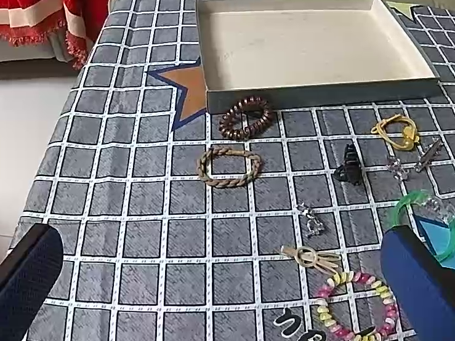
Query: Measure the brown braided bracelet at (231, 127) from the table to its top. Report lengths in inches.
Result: around 1.0 inches
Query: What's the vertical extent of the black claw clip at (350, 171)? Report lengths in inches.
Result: around 0.9 inches
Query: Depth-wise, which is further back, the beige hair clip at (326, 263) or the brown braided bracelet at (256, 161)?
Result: the brown braided bracelet
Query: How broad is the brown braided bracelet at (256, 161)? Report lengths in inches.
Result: around 2.4 inches
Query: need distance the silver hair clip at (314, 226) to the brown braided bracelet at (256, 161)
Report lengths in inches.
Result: around 3.4 inches
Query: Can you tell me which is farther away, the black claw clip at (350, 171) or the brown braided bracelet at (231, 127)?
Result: the brown braided bracelet
